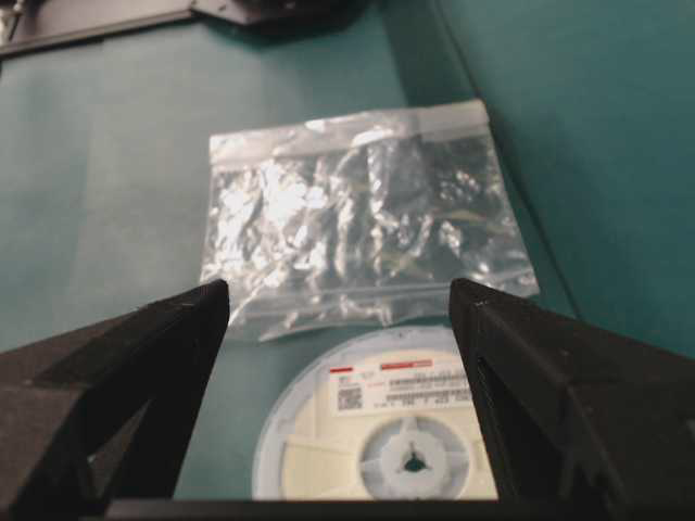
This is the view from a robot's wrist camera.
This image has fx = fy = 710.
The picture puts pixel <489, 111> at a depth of 553 millimeters.
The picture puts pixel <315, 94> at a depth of 598 millimeters.
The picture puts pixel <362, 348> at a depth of 429 millimeters.
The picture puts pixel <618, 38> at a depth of 585 millimeters.
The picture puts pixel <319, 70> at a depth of 620 millimeters.
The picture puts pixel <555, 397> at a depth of 97 millimeters.
